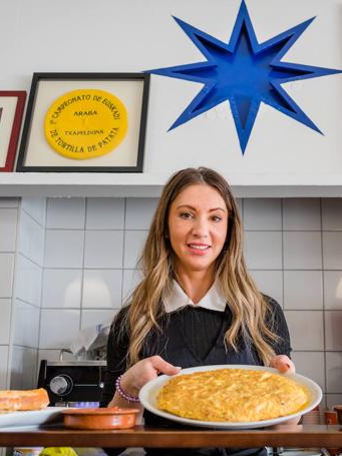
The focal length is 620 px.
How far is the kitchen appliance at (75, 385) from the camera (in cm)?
255.3
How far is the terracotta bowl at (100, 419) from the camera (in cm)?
83.3
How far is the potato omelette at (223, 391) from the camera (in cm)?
91.5
